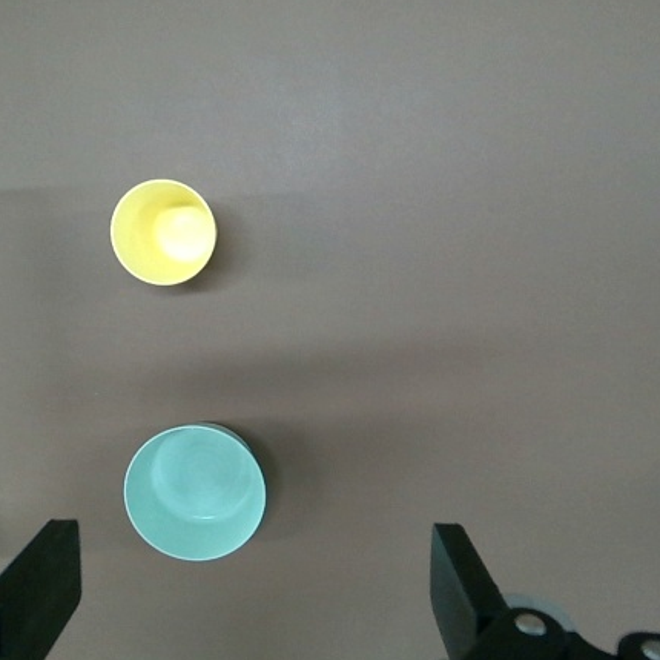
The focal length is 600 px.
* **the mint-green bowl at pixel <194, 481> breadth:** 12.2 centimetres
* **the mint-green bowl at pixel <194, 481> distance from lens:** 55.2 centimetres
* **width across the yellow cup at pixel <163, 227>:** 8.6 centimetres
